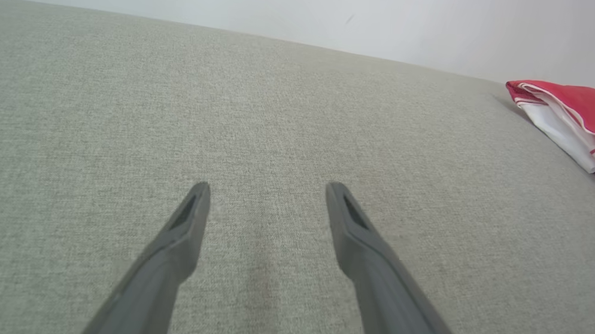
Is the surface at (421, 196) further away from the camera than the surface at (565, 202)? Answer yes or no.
no
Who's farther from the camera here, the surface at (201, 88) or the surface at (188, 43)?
surface at (188, 43)
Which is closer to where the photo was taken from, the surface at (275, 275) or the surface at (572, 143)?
surface at (275, 275)
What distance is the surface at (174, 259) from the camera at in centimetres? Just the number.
7.4
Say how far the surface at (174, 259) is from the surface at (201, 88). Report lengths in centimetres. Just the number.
17.3
